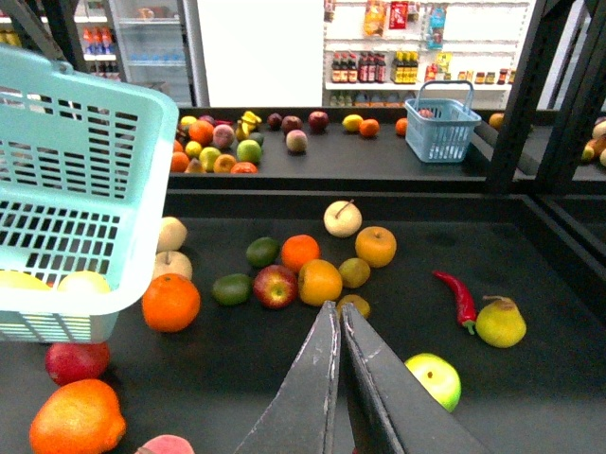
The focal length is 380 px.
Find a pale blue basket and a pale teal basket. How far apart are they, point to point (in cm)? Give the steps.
Pale blue basket: pixel (438, 139), depth ≈ 131.5 cm
Pale teal basket: pixel (87, 139), depth ≈ 48.5 cm
Gap in the image plane ≈ 78.2 cm
Depth gap = 131.5 - 48.5 = 83.0 cm
Distance = √(gap in the image plane² + depth gap²) = √(78.2² + 83.0²) = 114.0 cm
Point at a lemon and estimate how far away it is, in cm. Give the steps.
Pixel: (499, 322)
Edges: (500, 297), (500, 347)
Apparent size = 347 - 297 = 50 px
Actual size ≈ 7.9 cm
Depth = focal length × actual size / apparent size = 380 × 7.9 / 50 = 60.0 cm
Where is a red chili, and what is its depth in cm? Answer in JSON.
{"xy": [466, 307], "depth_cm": 66.1}
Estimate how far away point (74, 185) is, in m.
0.53
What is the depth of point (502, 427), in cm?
50.2
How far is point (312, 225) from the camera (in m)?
0.94
